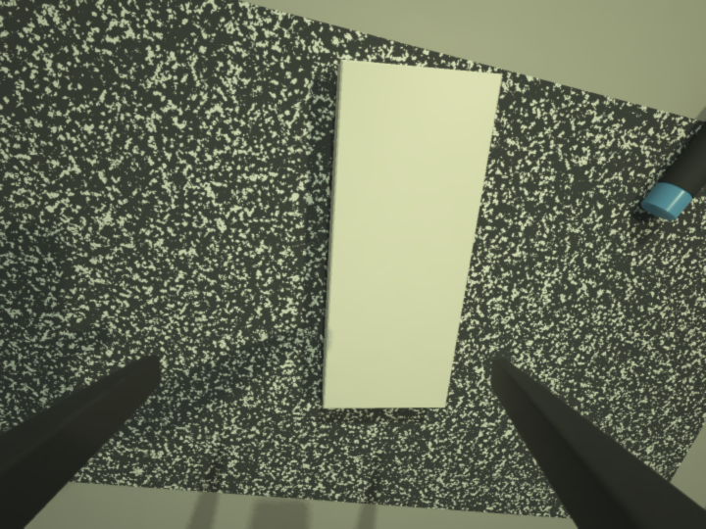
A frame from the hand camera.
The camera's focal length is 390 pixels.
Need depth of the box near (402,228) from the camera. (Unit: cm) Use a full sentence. The box near (402,228) has a depth from the camera of 18.9 centimeters.
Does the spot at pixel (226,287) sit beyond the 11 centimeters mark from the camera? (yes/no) yes
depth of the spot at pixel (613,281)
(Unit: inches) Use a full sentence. The estimated depth of the spot at pixel (613,281) from the camera is 9.5 inches.
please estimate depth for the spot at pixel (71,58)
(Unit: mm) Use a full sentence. Seen from the camera, the spot at pixel (71,58) lies at a depth of 178 millimeters.
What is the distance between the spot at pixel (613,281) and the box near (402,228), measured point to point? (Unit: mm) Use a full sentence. The straight-line distance between the spot at pixel (613,281) and the box near (402,228) is 149 millimeters.
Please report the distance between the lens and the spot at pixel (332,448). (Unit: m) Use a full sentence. The spot at pixel (332,448) sits 0.264 meters from the camera.
